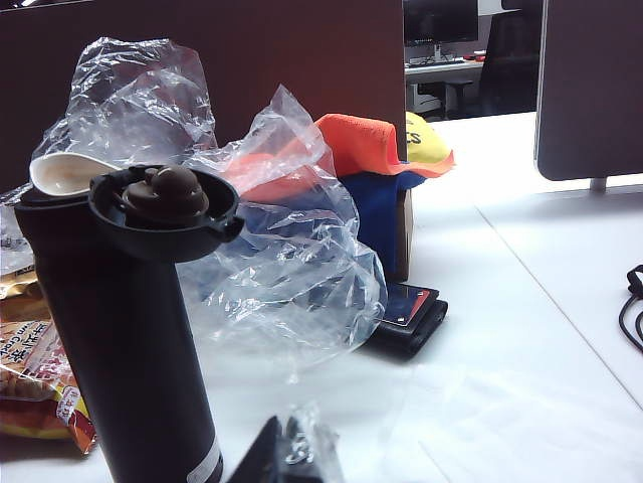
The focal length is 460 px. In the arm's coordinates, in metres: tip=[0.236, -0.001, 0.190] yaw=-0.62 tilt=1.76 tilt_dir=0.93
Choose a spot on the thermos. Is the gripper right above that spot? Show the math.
Thermos: at (127, 333)
Spot straight below the gripper: below the image
Gap right in the image ~ -0.099 m
Gap up in the image ~ 0.120 m
Image right, in the arm's axes = (cos(yaw), sin(yaw)) = (cos(-0.62), sin(-0.62)) = (0.814, -0.581)
Image up, in the arm's axes = (-sin(yaw), cos(yaw)) = (0.581, 0.814)
Move = gap right * image right + gap up * image up = -0.099 * (0.814, -0.581) + 0.120 * (0.581, 0.814) = (-0.011, 0.155) m
Target = tip + move = (0.236, -0.001) + (-0.011, 0.155) = (0.225, 0.154) m
Length of the move = sqrt((-0.011)**2 + 0.155**2) = 0.155 m
Lined up (within 0.02 m)? 0.155 >= 0.02, so no
